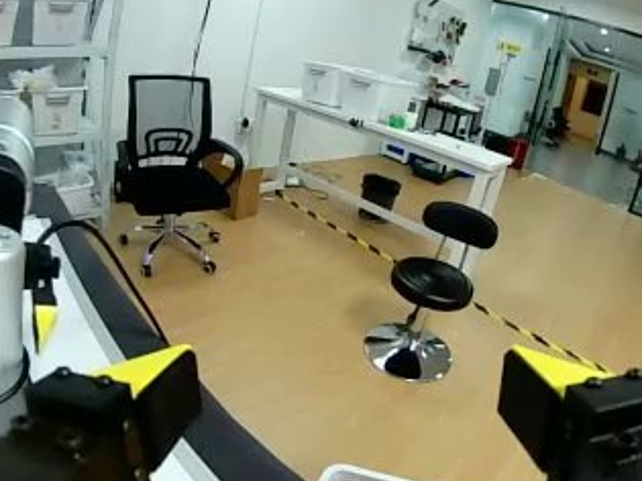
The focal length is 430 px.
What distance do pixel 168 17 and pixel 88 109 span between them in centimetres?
74.0

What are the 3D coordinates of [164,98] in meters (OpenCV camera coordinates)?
(-0.758, -0.661, 1.876)

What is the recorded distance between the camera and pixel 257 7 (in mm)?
2652

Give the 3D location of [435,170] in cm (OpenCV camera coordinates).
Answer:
(111.0, -67.6, 403.2)

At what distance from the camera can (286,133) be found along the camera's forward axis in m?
2.856

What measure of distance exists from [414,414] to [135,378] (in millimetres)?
1509

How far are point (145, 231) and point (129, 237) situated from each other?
0.116 m

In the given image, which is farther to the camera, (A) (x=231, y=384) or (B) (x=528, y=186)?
(B) (x=528, y=186)

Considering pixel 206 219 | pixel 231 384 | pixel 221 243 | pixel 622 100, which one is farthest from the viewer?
pixel 622 100

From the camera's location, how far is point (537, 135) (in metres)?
4.940

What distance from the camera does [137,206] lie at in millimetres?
1708

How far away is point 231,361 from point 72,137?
1.260 metres

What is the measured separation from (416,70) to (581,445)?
15.633ft

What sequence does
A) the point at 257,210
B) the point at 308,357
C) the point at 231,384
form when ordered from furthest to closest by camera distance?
the point at 257,210 → the point at 308,357 → the point at 231,384

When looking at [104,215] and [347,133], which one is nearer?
[104,215]

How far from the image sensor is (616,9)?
4099mm

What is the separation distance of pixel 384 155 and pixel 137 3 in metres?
3.080

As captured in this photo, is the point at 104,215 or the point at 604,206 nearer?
the point at 104,215

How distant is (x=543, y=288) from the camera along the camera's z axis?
2.387 metres

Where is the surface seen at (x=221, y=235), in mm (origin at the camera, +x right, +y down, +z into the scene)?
(-559, -24, 2366)

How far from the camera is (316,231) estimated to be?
2.641 m

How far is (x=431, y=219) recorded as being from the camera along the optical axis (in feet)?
5.387

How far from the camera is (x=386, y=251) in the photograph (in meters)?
2.537
